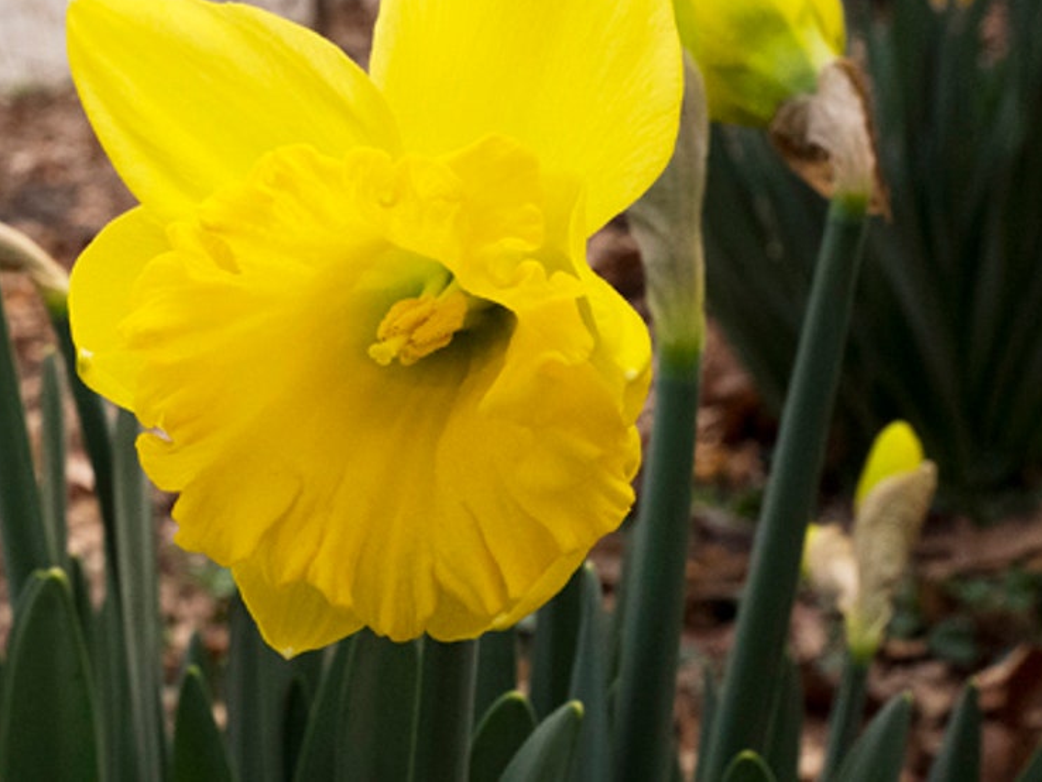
### How far is the narrow daffodil leaf at pixel (x=139, y=606) from me, looking through this camera? Measure in mm. Just the number.
337

